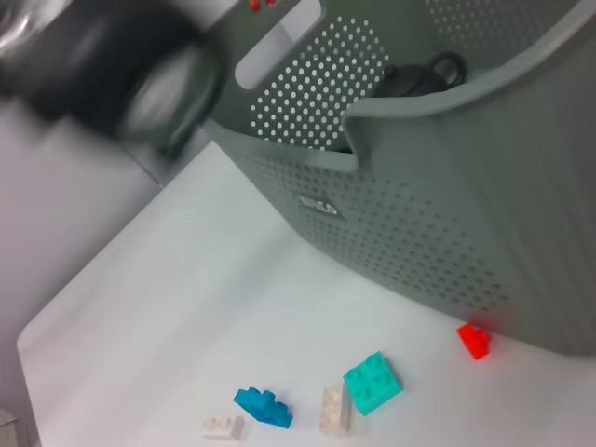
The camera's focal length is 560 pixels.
Give the depth of point (528, 422) relative to the camera.
A. 1.95 m
B. 0.31 m
C. 0.57 m
D. 1.05 m
-> B
Need depth of point (455, 406) from the camera.
A. 0.34 m
B. 0.86 m
C. 0.54 m
D. 0.21 m
-> A
Point (432, 23): less than 0.29 m from camera?
A. No
B. Yes
-> A
Which of point (409, 116) and point (93, 166) is the camera farther from?
A. point (409, 116)
B. point (93, 166)
-> B
